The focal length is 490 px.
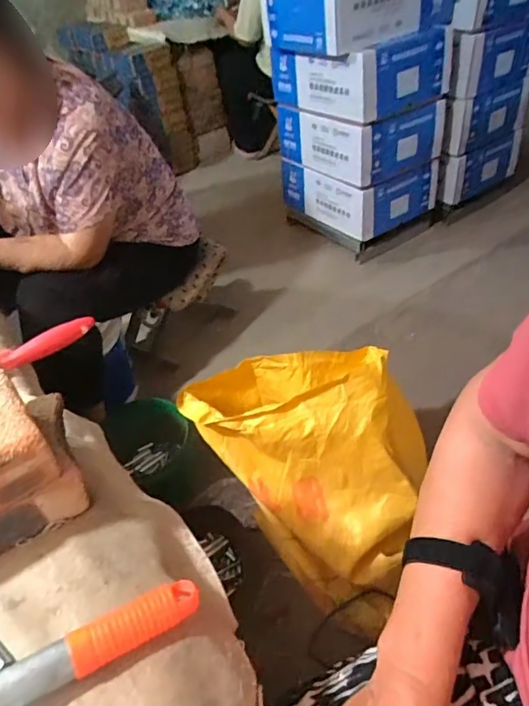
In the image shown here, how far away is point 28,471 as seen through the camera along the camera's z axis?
0.367 metres

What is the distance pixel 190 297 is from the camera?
1.221 m

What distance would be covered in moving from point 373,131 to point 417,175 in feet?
0.870

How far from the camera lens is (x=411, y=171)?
5.082 ft

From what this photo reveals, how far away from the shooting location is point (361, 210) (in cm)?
157.3

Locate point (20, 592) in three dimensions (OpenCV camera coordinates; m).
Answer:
(-0.181, 0.178, 0.362)

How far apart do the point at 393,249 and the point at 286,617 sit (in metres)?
1.275

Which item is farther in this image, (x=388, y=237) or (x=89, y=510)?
(x=388, y=237)

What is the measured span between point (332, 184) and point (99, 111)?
3.012 ft

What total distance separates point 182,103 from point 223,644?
2645 mm

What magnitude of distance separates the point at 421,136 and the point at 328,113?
29.2 cm

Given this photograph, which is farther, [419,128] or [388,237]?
[388,237]

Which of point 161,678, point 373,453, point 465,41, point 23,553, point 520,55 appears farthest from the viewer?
point 520,55

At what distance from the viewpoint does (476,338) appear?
1.563 meters

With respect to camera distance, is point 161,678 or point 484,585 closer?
point 161,678

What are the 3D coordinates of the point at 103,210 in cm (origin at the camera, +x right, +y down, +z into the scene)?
(-31.1, -27.7, 94.3)

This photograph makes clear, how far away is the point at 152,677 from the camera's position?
0.314 m

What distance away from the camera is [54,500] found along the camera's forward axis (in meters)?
0.396

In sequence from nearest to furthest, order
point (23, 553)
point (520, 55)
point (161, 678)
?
1. point (161, 678)
2. point (23, 553)
3. point (520, 55)

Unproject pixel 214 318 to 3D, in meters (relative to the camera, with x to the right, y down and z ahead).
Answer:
(-0.154, -0.107, 1.505)

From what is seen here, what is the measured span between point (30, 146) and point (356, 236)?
1.040 metres

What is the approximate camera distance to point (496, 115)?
160.8 cm

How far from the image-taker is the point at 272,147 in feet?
8.553
